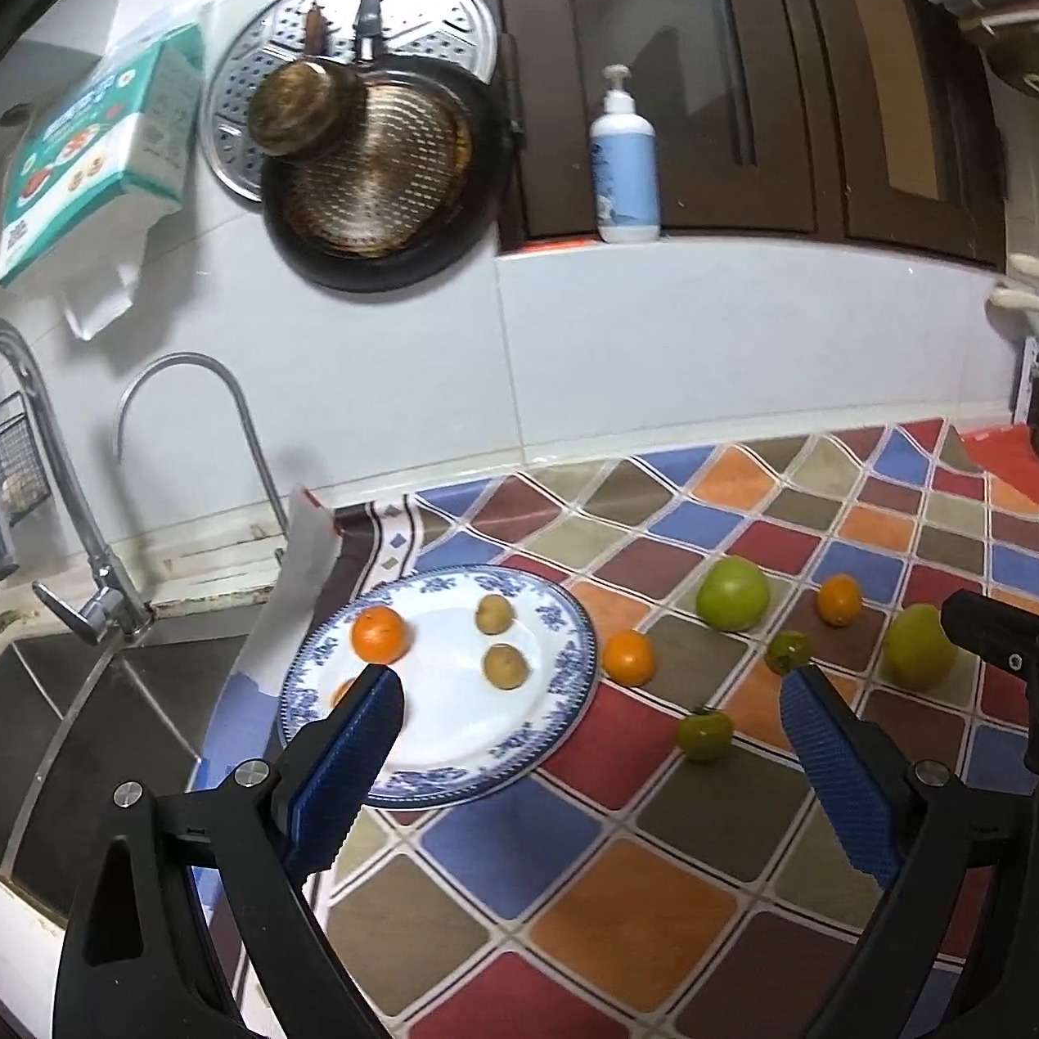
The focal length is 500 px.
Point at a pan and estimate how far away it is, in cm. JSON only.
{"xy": [372, 209], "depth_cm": 31.7}
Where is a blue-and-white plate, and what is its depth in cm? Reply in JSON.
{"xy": [467, 738], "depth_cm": 26.6}
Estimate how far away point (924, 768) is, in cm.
6.6
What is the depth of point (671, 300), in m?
0.440
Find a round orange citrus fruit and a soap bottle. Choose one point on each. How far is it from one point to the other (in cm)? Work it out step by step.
Round orange citrus fruit: at (627, 656), depth: about 28.7 cm
Soap bottle: at (622, 136), depth: about 35.5 cm
Gap in the image plane: about 43.4 cm
Depth gap = 35.5 - 28.7 = 6.8 cm
Total distance = sqrt(gap in the image plane^2 + depth gap^2) = sqrt(43.4^2 + 6.8^2) = 43.9 cm
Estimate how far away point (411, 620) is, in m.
0.363
